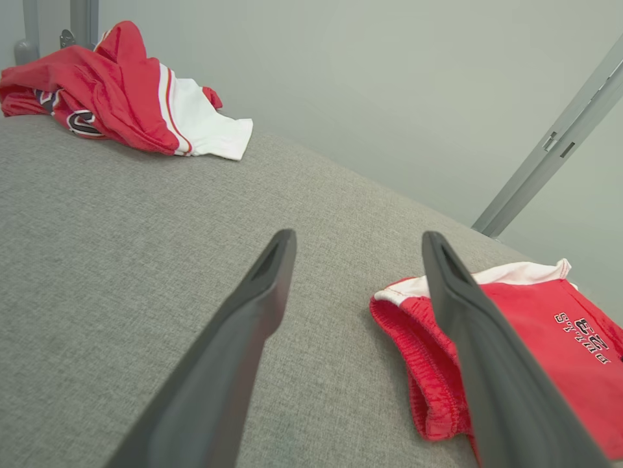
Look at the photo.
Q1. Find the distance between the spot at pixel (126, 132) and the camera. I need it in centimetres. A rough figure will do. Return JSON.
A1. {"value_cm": 27}

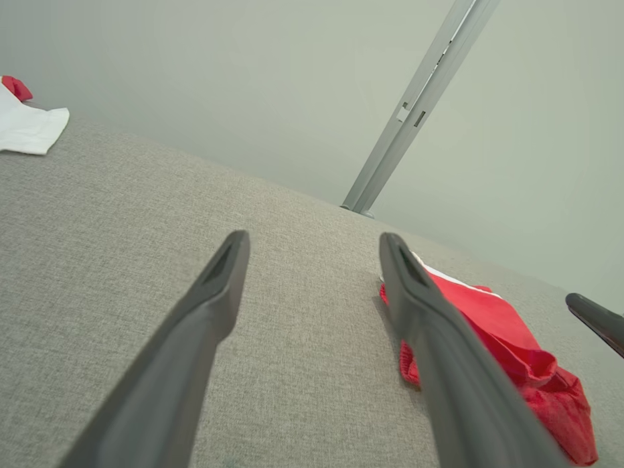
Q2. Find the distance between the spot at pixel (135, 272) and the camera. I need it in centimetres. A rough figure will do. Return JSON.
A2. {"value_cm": 22}

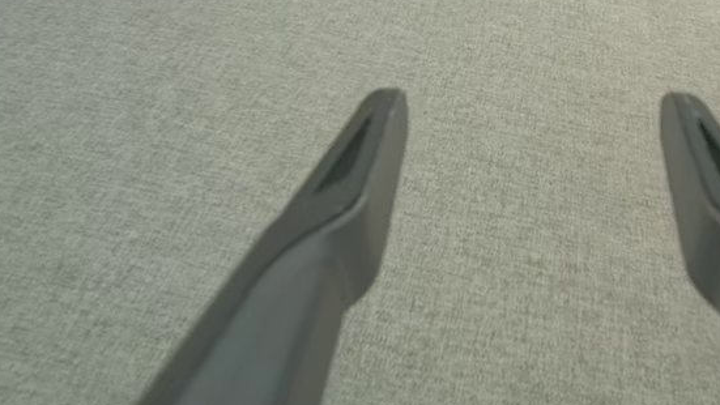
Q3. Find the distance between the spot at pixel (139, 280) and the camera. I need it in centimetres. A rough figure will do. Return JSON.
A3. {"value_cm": 20}

